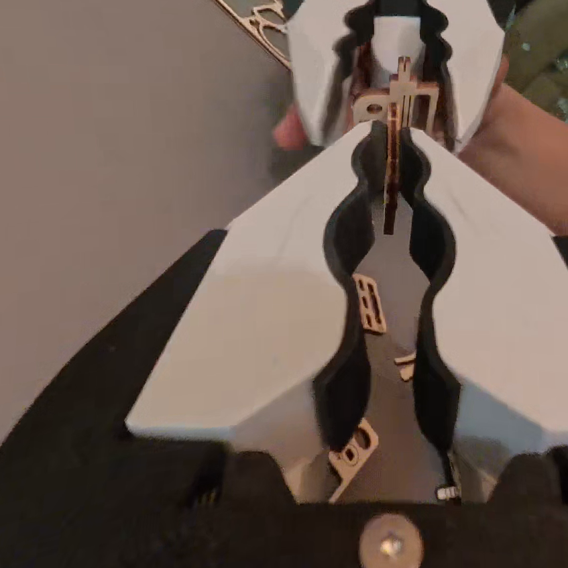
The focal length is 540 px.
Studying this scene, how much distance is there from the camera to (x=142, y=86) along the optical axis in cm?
23.5

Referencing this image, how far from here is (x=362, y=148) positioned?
11.5cm

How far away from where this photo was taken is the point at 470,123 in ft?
0.46

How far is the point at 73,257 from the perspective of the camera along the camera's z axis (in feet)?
0.58

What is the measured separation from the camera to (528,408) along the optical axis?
0.07 metres

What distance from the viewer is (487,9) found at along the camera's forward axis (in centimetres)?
18.1

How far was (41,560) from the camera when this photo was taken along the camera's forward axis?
0.214 ft
